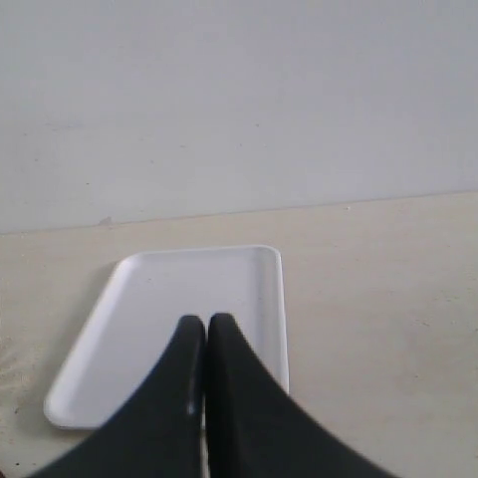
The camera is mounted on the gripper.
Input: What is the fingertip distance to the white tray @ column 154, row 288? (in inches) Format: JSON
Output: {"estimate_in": 17}
